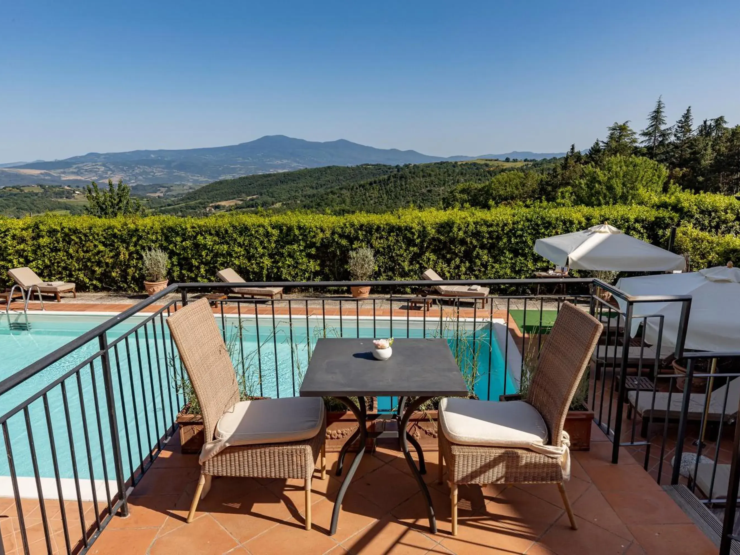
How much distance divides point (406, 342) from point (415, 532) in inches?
42.6

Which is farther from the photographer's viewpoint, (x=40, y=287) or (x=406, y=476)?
(x=40, y=287)

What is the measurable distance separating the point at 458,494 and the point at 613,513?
2.68ft

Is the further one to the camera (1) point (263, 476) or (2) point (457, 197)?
(2) point (457, 197)

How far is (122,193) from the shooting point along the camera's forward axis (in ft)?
64.5

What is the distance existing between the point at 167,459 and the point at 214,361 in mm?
876

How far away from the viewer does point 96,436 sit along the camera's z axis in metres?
5.51

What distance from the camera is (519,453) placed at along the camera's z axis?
91.9 inches

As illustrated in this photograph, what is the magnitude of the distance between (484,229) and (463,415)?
754 cm

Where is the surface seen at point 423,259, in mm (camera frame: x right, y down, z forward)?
(1126, -378, 9996)

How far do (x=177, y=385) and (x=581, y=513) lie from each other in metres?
2.83

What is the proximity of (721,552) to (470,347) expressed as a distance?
2257 millimetres

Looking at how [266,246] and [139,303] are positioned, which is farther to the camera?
[266,246]

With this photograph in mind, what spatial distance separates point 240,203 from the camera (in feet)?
154

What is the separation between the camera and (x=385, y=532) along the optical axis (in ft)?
7.88

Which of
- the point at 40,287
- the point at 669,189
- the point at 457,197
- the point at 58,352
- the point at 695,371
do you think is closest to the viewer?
the point at 58,352

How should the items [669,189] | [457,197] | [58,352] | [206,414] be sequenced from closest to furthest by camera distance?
[58,352]
[206,414]
[669,189]
[457,197]

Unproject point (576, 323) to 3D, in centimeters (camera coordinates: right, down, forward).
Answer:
(110, 24, 249)

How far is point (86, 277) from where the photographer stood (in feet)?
34.1

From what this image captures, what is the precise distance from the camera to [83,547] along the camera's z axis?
227 centimetres

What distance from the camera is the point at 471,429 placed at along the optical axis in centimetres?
241

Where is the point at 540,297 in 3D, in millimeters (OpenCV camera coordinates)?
(1219, 139, 3371)

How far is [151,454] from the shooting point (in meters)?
3.08
